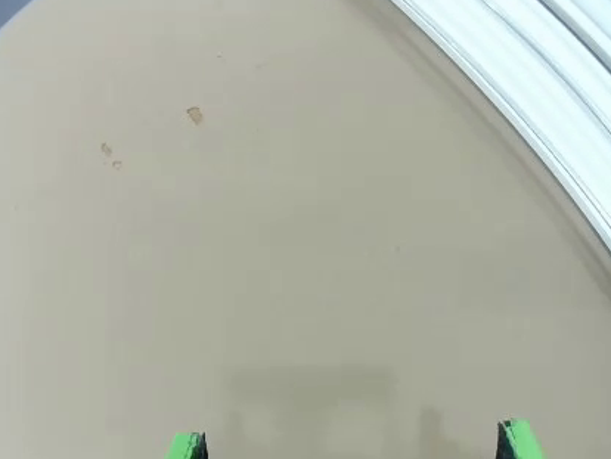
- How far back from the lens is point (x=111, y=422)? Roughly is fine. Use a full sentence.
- Seen from the camera, point (x=111, y=422) lies at a depth of 10 inches.
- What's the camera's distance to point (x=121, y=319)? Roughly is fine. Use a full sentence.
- The estimated depth of point (x=121, y=319) from the camera is 11 inches.
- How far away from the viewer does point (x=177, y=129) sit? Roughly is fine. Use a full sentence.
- Point (x=177, y=129) is at a depth of 12 inches.
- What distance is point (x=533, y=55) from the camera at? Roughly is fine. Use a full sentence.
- The depth of point (x=533, y=55) is 10 inches.
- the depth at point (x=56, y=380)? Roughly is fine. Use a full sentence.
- In camera coordinates, point (x=56, y=380) has a depth of 11 inches.
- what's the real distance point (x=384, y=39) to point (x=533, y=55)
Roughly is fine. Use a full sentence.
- The vector from point (x=384, y=39) to point (x=533, y=55) has a length of 3 inches.
